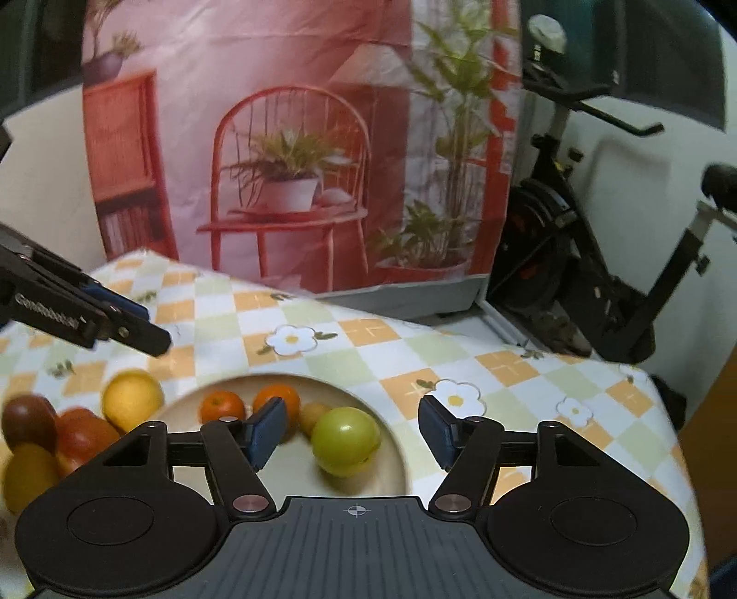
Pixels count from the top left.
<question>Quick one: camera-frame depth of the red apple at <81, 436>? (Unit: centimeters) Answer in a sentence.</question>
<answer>The z-distance from the camera to the red apple at <81, 436> is 17.0 centimeters.</answer>
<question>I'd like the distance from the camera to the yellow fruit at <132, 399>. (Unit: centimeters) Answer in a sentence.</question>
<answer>In this image, the depth of the yellow fruit at <132, 399> is roughly 21.7 centimeters.</answer>
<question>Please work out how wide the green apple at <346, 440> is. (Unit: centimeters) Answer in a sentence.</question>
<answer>The green apple at <346, 440> has a width of 4.2 centimeters.</answer>
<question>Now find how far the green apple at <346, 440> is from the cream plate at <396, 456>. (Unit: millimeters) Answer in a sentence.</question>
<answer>The 3D distance between the cream plate at <396, 456> and the green apple at <346, 440> comes to 38 millimeters.</answer>
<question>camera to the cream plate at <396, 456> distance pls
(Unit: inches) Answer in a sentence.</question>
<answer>Measured from the camera, the cream plate at <396, 456> is 8.4 inches away.</answer>
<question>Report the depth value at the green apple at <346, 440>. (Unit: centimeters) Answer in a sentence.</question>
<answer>The z-distance from the camera to the green apple at <346, 440> is 20.2 centimeters.</answer>
